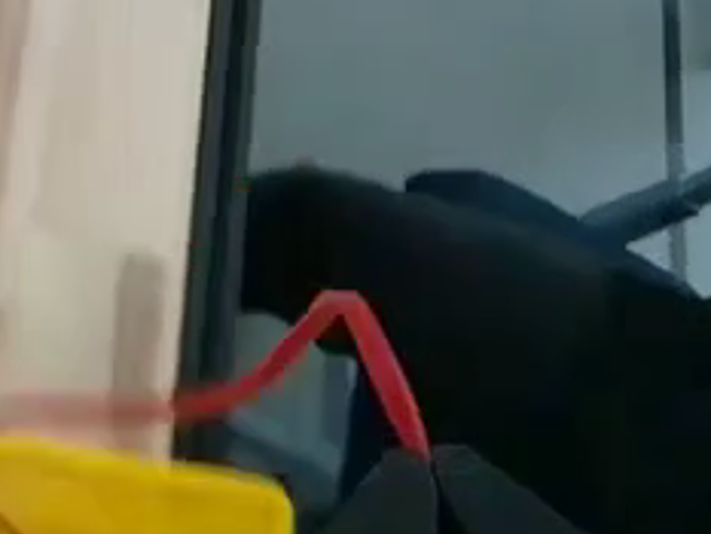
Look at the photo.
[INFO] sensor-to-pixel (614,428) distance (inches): 27.8
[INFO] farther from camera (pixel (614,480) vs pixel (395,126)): pixel (395,126)
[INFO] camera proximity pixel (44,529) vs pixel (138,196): pixel (44,529)
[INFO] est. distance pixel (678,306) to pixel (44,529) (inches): 24.3
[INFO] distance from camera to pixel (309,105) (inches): 59.3
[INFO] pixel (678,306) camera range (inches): 30.6
